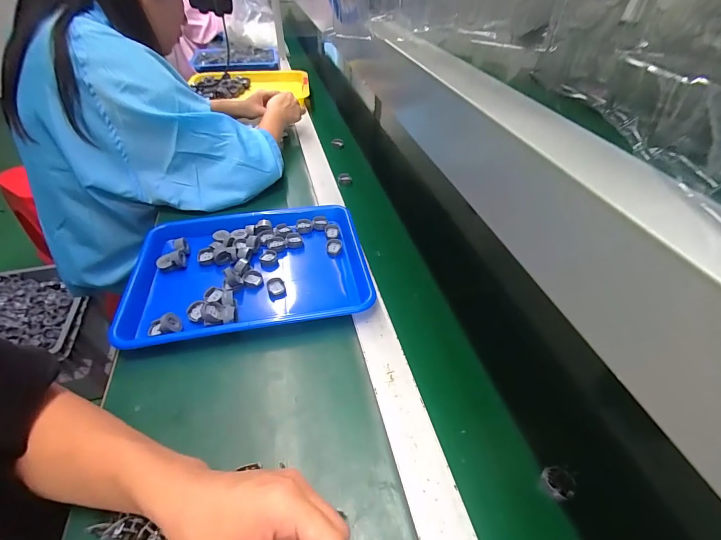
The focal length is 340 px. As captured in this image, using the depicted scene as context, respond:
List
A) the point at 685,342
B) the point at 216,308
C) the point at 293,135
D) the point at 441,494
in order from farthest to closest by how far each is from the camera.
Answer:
the point at 293,135, the point at 216,308, the point at 441,494, the point at 685,342

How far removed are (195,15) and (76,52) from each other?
1.51 m

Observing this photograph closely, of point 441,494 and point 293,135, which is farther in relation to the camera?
point 293,135

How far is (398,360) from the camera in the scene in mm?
416

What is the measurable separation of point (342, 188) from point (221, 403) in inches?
19.67

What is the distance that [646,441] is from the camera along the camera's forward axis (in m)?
0.67

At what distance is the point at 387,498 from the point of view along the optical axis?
31.4 cm

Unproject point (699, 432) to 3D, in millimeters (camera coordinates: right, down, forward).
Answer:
(121, 58, 121)

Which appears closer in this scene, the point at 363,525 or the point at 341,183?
the point at 363,525

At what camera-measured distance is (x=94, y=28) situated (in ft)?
1.75

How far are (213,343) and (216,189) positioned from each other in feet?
1.09

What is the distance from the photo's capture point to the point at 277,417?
36.1 centimetres

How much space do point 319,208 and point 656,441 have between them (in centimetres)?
78.7

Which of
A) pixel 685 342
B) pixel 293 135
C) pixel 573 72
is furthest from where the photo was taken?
pixel 293 135

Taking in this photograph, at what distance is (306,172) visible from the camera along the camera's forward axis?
0.79m

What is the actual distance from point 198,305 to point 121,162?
0.33 metres

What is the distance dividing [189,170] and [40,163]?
0.25 metres

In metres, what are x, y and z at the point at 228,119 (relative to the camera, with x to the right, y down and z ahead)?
(-0.244, -0.279, 0.624)

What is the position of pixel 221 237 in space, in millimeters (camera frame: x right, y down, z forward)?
(-232, -54, 563)

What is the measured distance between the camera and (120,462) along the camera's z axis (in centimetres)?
24.7

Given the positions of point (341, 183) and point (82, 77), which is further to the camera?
point (341, 183)

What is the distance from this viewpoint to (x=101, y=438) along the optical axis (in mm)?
265

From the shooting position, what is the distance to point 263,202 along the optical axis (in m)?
0.68
